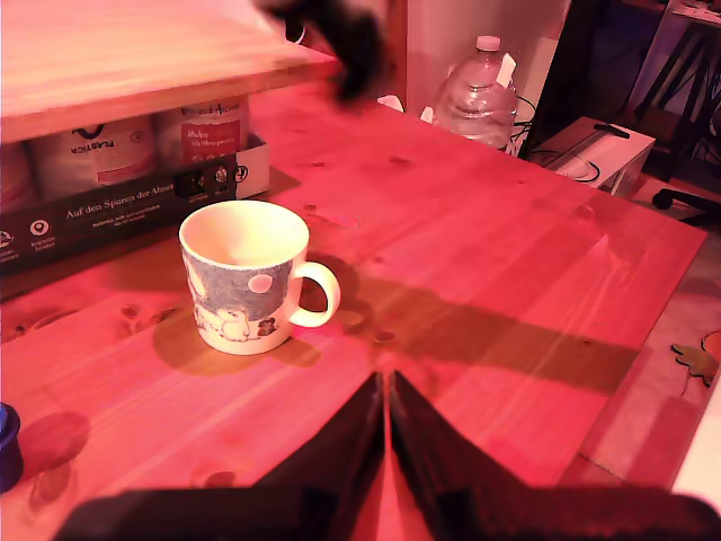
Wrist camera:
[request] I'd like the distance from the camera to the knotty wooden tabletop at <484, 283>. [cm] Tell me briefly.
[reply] Close to 47.9 cm.
